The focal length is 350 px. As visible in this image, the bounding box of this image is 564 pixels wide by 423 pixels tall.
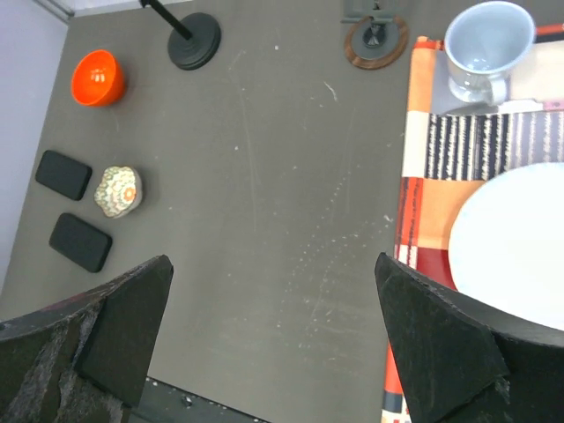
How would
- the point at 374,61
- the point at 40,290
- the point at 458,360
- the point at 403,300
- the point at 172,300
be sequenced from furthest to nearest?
the point at 40,290 > the point at 172,300 > the point at 374,61 > the point at 403,300 > the point at 458,360

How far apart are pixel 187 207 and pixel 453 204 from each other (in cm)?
41.6

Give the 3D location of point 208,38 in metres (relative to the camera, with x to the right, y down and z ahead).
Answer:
(-0.134, -0.321, 0.625)

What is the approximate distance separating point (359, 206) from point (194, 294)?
302 millimetres

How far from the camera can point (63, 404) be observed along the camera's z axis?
7.4cm

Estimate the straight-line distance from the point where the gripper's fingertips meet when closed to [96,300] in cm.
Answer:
7.3

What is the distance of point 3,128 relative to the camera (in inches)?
29.26

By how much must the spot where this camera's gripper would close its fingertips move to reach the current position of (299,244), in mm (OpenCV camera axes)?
(29, 25, 367)

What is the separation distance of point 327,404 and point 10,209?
782mm

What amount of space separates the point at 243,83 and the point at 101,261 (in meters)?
0.42

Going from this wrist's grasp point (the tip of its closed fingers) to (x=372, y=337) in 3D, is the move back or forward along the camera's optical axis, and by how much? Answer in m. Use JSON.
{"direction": "forward", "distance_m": 0.309}

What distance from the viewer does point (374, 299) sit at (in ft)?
1.52

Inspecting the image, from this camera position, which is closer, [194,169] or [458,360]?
[458,360]

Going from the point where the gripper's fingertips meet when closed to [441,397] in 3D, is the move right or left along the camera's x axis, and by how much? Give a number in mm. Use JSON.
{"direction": "right", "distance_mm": 46}

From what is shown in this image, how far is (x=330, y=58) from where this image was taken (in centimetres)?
54.8

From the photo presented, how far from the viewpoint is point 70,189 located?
27.53 inches

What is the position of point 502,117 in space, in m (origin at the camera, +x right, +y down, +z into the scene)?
(0.285, -0.125, 0.441)

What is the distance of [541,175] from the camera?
0.39 meters

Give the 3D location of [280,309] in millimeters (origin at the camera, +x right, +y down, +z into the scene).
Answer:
(-2, 141, 510)

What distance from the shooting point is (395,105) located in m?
0.50

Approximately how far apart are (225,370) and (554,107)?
571 mm

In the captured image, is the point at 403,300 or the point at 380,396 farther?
the point at 380,396

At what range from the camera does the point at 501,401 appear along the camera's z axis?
0.221 feet

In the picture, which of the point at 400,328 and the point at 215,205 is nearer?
the point at 400,328

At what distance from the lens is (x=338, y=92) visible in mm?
533

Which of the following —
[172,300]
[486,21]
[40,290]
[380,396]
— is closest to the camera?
[486,21]

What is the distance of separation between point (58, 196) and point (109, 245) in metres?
0.20
